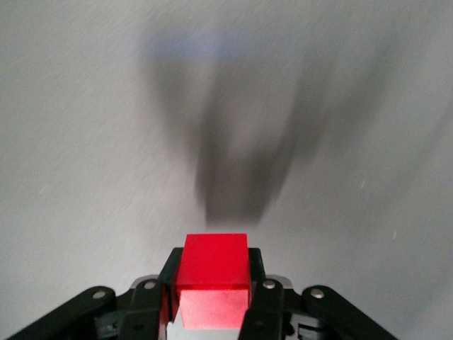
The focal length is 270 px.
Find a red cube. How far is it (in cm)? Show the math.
Pixel: (213, 280)
Opposite edges: (176, 281), (250, 281)
Apparent span = 250 - 176 = 74 px
Actual span ≈ 3.4 cm
Depth = focal length × actual span / apparent span = 270 × 3.4 / 74 = 12.4 cm
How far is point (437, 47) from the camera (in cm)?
13.5
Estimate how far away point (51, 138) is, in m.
0.15
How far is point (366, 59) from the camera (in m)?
0.14
